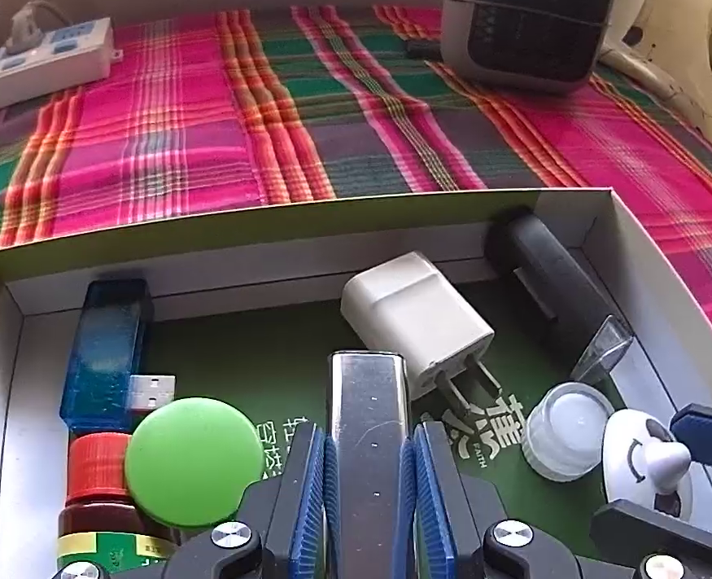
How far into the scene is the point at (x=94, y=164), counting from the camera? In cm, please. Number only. 22.4
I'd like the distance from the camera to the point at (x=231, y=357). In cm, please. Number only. 16.0
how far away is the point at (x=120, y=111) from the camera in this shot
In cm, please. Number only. 26.6
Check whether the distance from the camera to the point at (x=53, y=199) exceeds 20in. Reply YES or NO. NO.
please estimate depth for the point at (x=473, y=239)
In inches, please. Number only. 7.4
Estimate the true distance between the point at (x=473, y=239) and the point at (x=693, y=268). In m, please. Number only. 0.135
